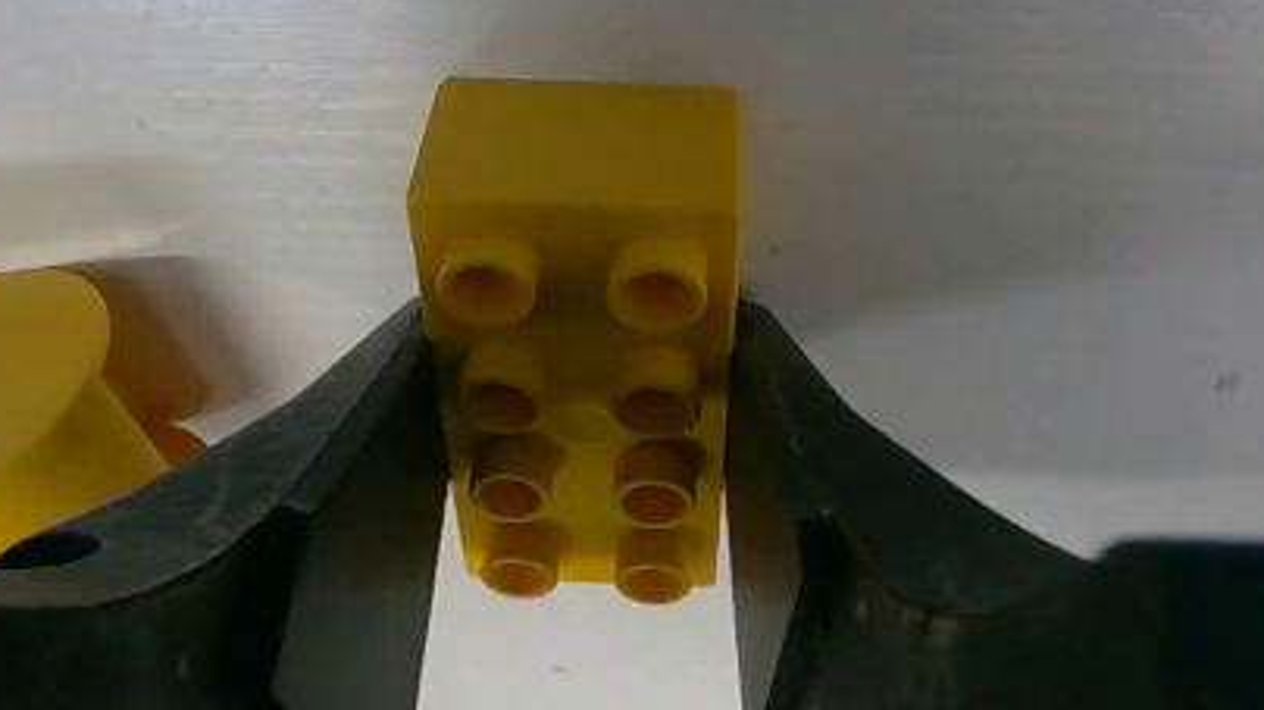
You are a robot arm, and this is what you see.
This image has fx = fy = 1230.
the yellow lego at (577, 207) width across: 3.1 centimeters
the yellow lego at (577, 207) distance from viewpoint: 11.4 centimeters
